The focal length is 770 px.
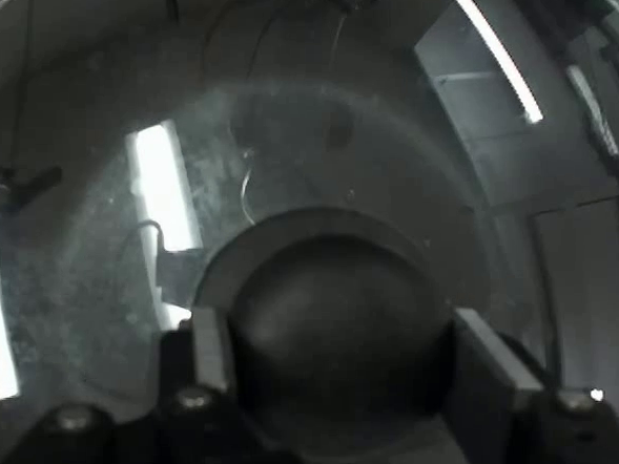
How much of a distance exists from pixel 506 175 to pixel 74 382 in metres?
0.131

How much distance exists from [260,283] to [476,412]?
0.158 ft

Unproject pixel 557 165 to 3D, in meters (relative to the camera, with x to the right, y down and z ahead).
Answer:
(0.065, -0.018, 0.222)

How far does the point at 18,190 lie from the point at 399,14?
116mm

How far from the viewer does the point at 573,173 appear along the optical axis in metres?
0.222

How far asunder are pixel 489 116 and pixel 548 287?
0.161ft

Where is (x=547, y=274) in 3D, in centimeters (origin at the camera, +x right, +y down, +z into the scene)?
(6.3, 1.2, 22.0)

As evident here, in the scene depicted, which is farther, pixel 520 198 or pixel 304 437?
pixel 520 198

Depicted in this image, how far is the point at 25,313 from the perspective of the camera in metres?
0.205

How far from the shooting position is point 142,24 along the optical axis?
0.213 meters

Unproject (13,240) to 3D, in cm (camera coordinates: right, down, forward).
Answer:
(-8.3, 0.2, 20.6)

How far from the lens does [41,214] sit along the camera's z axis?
8.20 inches

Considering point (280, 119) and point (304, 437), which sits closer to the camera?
point (304, 437)

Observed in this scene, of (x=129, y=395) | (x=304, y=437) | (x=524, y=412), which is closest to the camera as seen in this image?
(x=524, y=412)

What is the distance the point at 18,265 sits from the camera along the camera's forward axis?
0.676 ft

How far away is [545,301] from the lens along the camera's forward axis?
8.62 inches

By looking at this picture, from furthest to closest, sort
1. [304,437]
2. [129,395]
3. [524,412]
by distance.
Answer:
[129,395]
[304,437]
[524,412]

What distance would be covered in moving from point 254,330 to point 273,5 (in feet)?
0.340

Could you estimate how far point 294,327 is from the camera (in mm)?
155

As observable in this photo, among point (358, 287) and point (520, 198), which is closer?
point (358, 287)

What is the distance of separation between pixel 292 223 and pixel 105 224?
6.5 cm

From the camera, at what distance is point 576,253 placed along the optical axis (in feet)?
0.721

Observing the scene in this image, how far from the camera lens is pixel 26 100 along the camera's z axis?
0.207 meters
